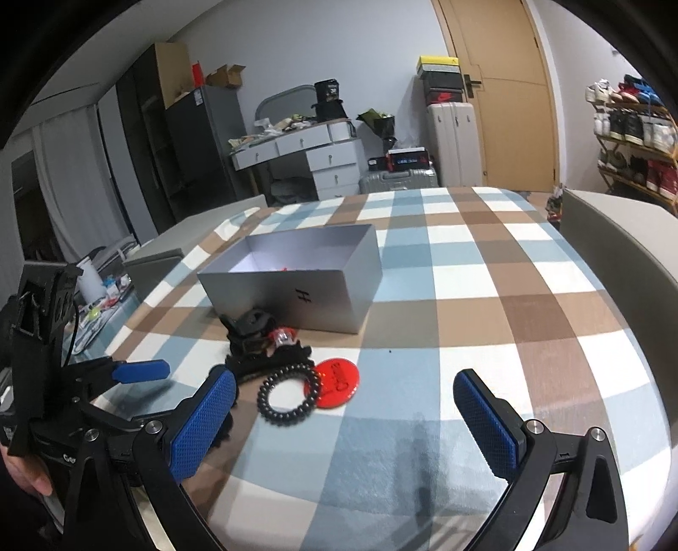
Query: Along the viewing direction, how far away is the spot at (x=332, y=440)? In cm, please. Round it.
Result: 15 cm
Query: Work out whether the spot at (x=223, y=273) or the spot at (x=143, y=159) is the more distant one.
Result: the spot at (x=143, y=159)
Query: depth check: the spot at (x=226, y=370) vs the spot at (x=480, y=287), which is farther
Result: the spot at (x=480, y=287)
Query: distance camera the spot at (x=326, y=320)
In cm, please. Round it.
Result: 23 cm
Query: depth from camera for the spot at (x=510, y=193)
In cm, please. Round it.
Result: 47 cm
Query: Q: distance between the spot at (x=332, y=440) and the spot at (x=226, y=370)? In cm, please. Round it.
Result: 9 cm
